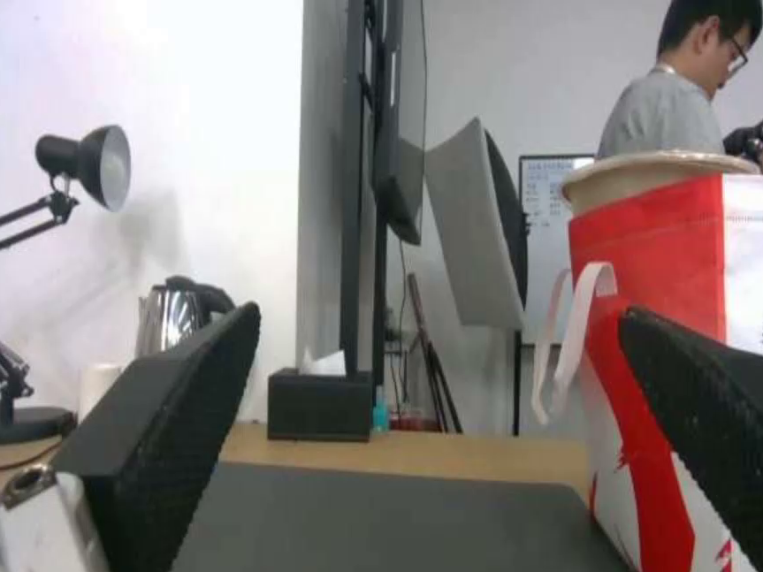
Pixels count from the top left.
The black tissue box seen at (x=311, y=408) and the bag seen at (x=721, y=253) differ in depth, and the closer of them is the bag.
The segment joining the bag seen at (x=721, y=253) and the black tissue box seen at (x=311, y=408) has a length of 694 mm.
The length of the black tissue box seen at (x=311, y=408) is about 202 mm.
